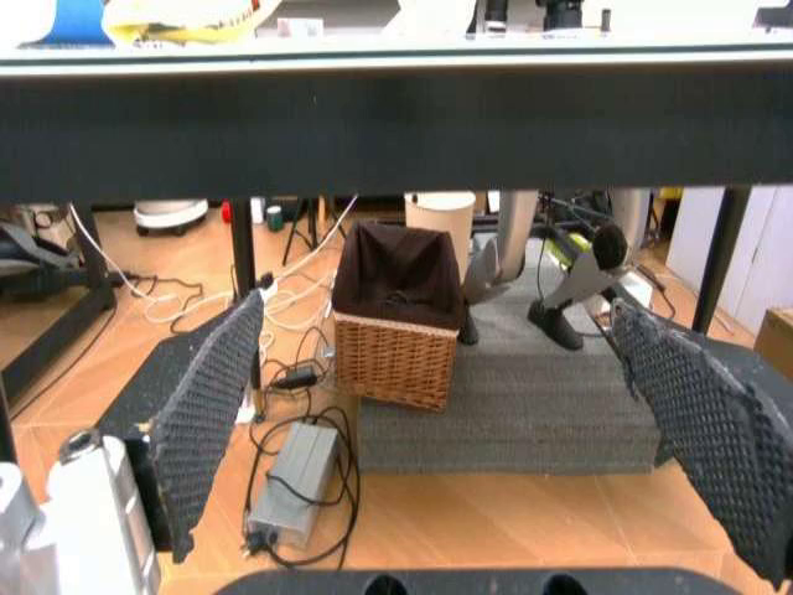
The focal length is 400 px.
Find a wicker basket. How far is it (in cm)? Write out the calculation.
Pixel: (394, 362)
Edges: (337, 354), (451, 371)
Span in the image = sqrt((451 - 337)**2 + (371 - 354)**2) = 115 px
True span ~ 28.4 cm
Depth = focal length * true span / span in the image = 400 * 28.4 / 115 = 98.8 cm
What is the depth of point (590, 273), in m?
1.118
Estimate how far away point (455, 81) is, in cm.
15.4
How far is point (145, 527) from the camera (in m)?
0.053
